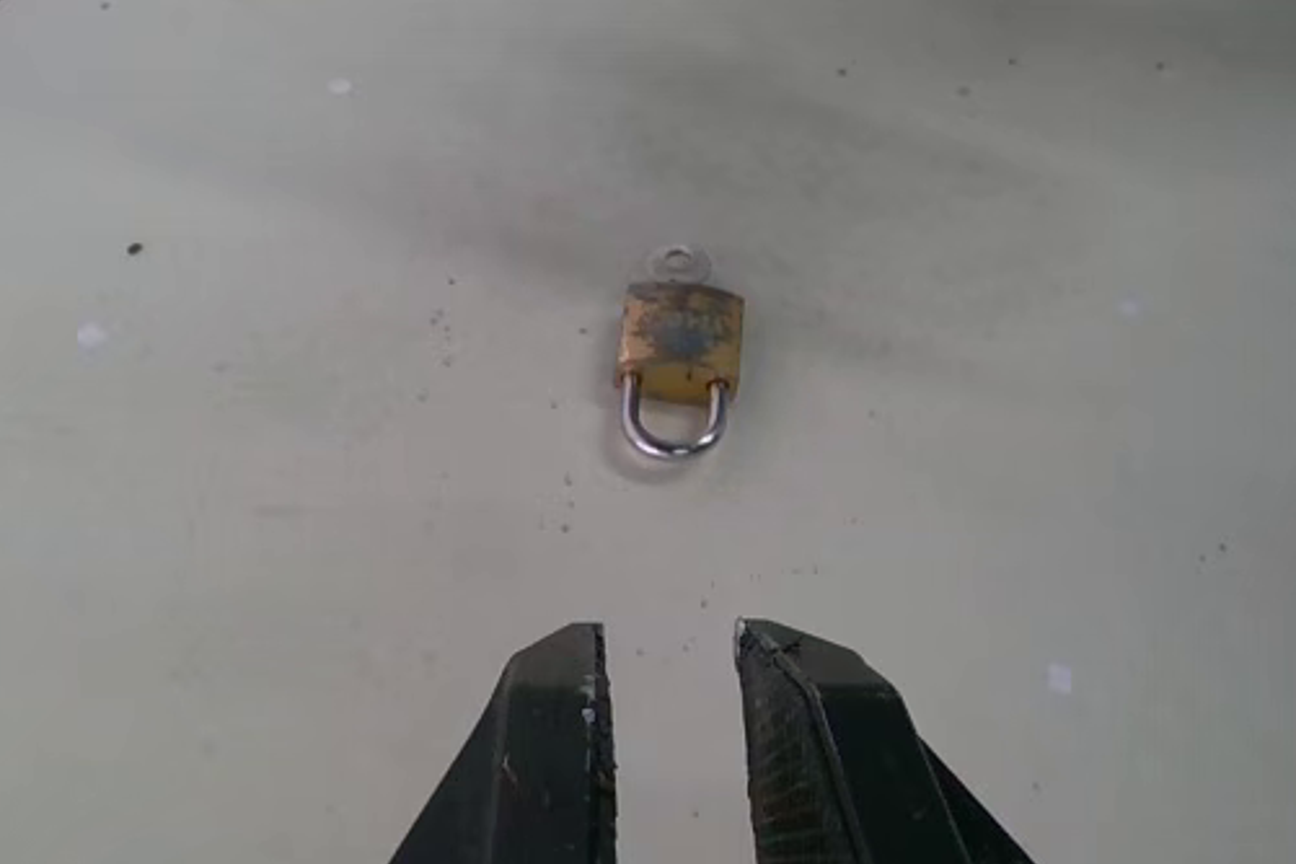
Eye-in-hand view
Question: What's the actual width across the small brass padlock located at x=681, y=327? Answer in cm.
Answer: Just about 2.2 cm.

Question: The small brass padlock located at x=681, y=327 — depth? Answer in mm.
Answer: 190 mm from the camera.

